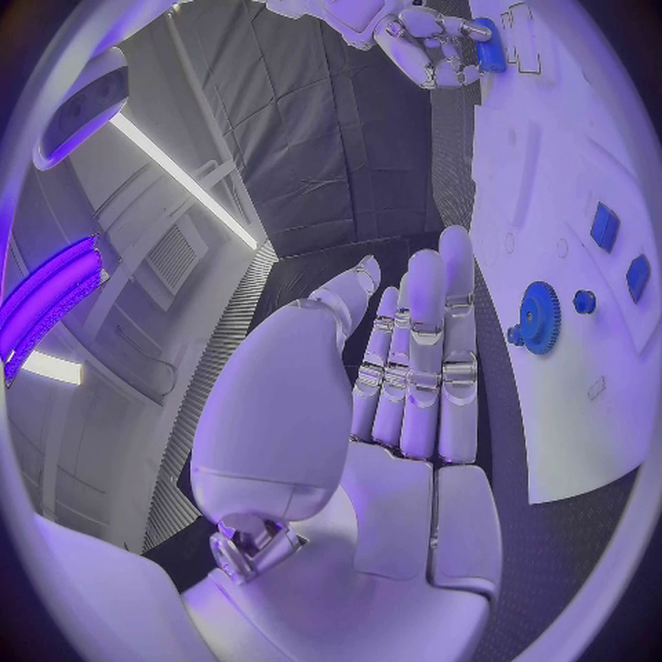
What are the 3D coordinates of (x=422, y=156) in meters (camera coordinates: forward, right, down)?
(0.814, 0.497, -0.803)

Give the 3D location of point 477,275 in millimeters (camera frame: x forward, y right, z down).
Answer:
(306, 287, -94)

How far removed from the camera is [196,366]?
4.089 ft

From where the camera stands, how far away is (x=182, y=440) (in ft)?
2.99

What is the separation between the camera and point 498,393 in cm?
22.5

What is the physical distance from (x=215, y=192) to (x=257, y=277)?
1.20 meters

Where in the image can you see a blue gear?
(538, 317)

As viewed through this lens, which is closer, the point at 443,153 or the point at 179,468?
the point at 443,153

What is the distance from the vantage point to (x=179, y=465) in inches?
32.61

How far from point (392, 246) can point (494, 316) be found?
1.06 meters

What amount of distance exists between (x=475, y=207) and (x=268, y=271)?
58.43 inches

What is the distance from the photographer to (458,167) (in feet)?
1.03

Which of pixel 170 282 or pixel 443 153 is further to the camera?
pixel 170 282

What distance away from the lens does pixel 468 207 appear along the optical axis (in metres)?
0.31

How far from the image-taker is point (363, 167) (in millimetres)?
930

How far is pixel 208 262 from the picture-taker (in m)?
1.66

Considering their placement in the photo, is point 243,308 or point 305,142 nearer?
point 305,142

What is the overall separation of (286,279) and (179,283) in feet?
3.47
